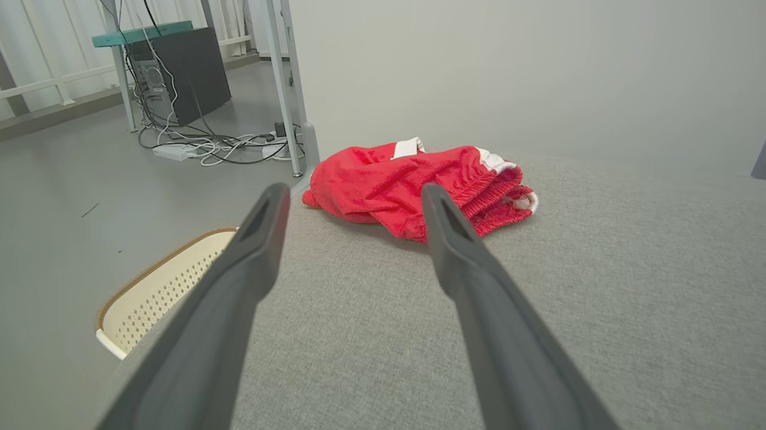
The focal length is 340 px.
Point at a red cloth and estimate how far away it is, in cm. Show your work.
Position in the image: (367, 182)
Edges: (313, 174), (536, 207)
Span in pixels = √((536 − 313)² + (207 − 174)²) = 225 px
Physical span ≈ 23.1 cm
Distance from the camera = focal length × physical span / span in pixels = 340 × 23.1 / 225 = 34.9 cm
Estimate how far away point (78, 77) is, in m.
2.328
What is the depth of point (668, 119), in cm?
60.1
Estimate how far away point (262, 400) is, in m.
0.209
